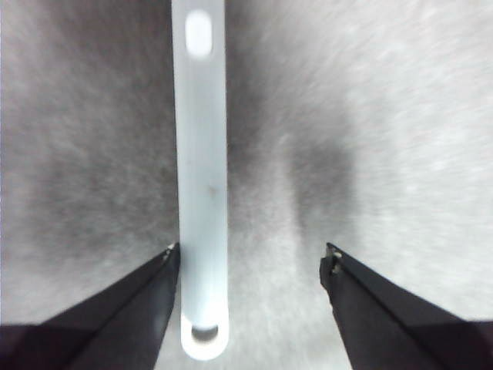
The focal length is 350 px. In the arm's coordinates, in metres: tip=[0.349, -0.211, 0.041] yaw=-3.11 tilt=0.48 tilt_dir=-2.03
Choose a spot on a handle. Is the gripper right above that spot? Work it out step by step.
Handle: at (201, 177)
Going straight down, the gripper lands at: (238, 258)
Offset right in the picture: about -0.018 m
Offset up in the picture: about 0.033 m
Picture right, in the arm's axes = (cos(yaw), sin(yaw)) = (cos(-3.11), sin(-3.11)) = (-1.000, -0.032)
Picture up, in the arm's axes = (-sin(yaw), cos(yaw)) = (0.032, -1.000)
Move = offset right * picture right + offset up * picture up = -0.018 * (-1.000, -0.032) + 0.033 * (0.032, -1.000) = (0.019, -0.032) m
Target = tip + move = (0.349, -0.211) + (0.019, -0.032) = (0.368, -0.243) m
Distance to move = sqrt(0.019^2 + (-0.032)^2) = 0.037 m
Lined up (within 0.02 m)? 0.037 >= 0.02, so no
